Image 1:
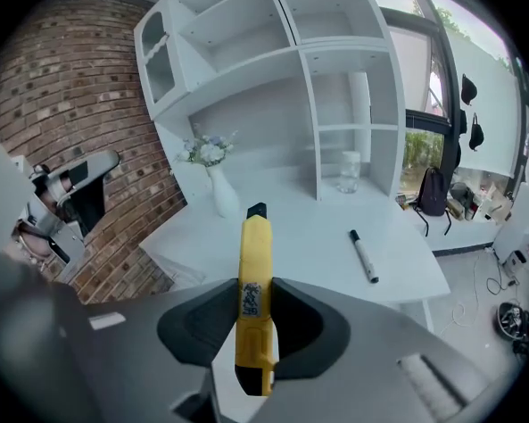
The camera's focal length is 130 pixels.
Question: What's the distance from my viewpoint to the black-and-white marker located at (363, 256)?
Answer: 9.7 inches

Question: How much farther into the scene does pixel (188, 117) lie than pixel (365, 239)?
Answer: 15.0 inches

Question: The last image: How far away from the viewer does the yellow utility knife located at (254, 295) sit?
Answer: 3.7 inches

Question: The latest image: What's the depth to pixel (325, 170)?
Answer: 24.4 inches

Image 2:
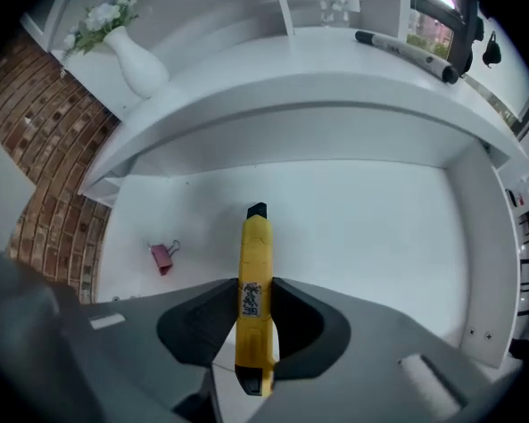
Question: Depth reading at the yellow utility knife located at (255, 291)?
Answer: 3.8 inches

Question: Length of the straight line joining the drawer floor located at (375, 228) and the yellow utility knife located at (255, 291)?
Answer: 5.6 inches

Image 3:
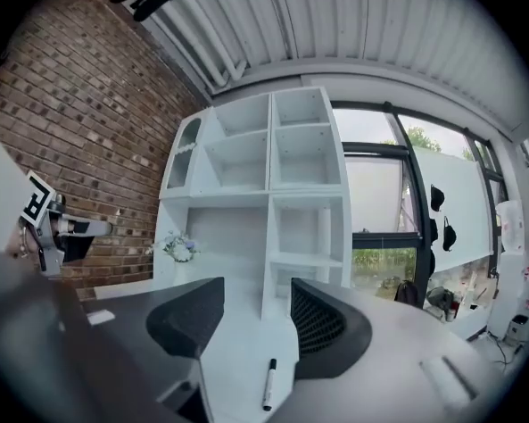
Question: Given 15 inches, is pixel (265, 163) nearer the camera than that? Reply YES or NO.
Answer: NO

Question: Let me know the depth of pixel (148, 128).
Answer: 25.9 inches

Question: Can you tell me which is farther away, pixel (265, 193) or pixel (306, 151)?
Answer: pixel (306, 151)

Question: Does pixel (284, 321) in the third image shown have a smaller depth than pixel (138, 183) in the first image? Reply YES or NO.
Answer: YES

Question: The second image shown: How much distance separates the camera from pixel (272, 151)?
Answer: 6.5 inches

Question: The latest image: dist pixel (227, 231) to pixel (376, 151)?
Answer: 57.7 inches

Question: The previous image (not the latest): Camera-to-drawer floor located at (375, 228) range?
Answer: 5.1 inches

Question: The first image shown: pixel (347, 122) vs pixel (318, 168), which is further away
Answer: pixel (347, 122)

